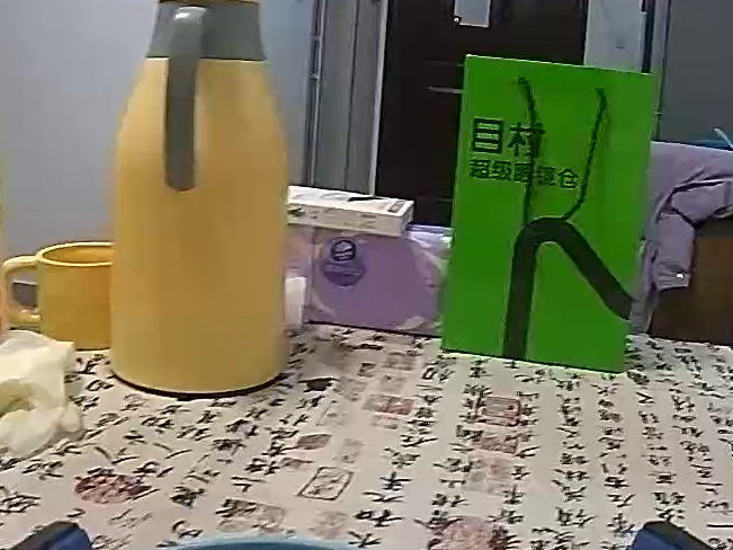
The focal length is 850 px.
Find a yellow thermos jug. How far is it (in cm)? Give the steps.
Pixel: (199, 204)
Edges: (113, 183), (289, 185)
Size in pixels = √((289 - 113)² + (185 - 183)²) = 176 px
Real size ≈ 13.6 cm
Depth = focal length × real size / size in pixels = 850 × 13.6 / 176 = 65.7 cm
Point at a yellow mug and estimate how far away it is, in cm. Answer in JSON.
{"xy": [64, 294], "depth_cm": 72.5}
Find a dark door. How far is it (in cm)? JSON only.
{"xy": [486, 35], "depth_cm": 496.4}
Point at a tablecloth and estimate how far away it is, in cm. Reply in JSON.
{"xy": [537, 463], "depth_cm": 57.5}
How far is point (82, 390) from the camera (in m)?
0.636
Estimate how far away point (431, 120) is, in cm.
516.4
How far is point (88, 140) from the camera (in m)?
3.144
